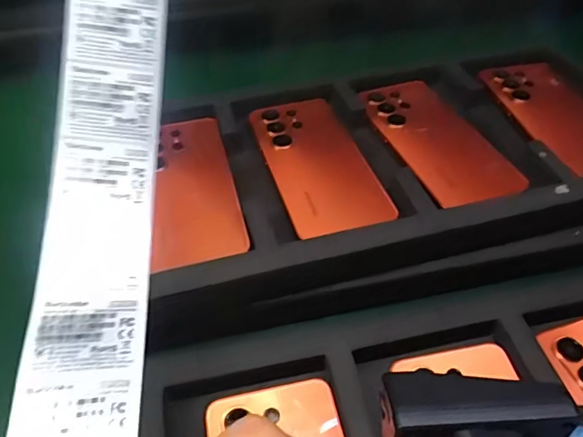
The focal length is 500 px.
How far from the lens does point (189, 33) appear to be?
1.248m

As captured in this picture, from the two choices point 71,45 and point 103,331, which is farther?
point 71,45

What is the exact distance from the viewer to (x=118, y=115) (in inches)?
9.31

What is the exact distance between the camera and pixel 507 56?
19.07 inches

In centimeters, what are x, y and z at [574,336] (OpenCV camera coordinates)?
(18.4, 7.7, 32.3)

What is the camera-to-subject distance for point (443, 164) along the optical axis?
0.398m

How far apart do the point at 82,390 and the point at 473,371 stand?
229 mm

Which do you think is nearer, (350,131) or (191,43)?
(350,131)

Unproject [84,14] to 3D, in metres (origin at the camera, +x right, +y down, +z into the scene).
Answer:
(-0.098, -0.097, 0.236)

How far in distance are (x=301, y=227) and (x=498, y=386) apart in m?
0.184

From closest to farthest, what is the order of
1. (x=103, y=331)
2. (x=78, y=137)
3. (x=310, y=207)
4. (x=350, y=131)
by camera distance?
(x=103, y=331)
(x=78, y=137)
(x=310, y=207)
(x=350, y=131)

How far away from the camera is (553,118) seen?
0.462 metres

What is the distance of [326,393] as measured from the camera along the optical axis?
11.88 inches

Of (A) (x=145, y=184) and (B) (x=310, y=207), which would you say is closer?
(A) (x=145, y=184)

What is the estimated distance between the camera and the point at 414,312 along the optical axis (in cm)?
35.9

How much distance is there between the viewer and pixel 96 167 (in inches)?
9.12

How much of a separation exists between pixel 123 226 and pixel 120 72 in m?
0.074

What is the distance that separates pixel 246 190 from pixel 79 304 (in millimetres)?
192

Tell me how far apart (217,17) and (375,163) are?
99.4 cm

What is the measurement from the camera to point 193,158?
41.6 centimetres

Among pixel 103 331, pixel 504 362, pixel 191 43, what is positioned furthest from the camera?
pixel 191 43

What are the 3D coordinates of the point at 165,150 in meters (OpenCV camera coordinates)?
(-0.106, -0.057, 0.416)

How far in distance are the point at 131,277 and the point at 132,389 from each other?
0.053m
